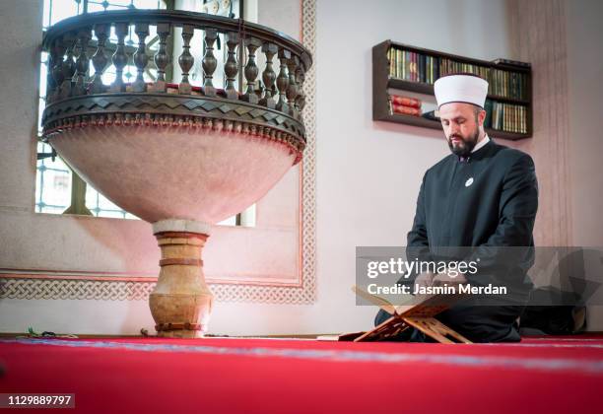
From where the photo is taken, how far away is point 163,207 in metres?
3.42

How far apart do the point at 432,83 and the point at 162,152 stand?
8.99 ft

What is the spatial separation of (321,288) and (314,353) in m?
3.25

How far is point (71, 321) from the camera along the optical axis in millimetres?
4051

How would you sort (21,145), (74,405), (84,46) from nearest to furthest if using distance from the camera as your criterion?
1. (74,405)
2. (84,46)
3. (21,145)

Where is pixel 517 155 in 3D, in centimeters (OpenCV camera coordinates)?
(84, -20, 296)

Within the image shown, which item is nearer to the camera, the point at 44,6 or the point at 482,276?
the point at 482,276

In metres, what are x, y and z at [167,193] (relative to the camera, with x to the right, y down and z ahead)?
(-0.60, -0.06, 3.38)

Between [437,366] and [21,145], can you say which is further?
[21,145]

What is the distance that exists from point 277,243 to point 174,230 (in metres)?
1.37

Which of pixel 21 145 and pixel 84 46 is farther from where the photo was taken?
pixel 21 145

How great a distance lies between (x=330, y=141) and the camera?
507cm

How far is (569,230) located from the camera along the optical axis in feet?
18.5

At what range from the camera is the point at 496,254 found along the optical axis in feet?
9.02

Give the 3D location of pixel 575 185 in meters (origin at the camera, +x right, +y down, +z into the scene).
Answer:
(2.05, -0.16, 5.64)

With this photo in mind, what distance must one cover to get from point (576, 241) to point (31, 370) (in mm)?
4903

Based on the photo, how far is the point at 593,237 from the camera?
553cm

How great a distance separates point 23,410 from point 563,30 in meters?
5.51

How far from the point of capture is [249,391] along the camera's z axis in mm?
1140

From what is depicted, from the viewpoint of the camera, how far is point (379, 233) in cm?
519

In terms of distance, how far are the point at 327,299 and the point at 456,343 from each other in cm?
253

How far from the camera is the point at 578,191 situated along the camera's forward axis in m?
5.63

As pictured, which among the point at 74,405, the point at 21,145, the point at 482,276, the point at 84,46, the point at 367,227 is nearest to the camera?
the point at 74,405
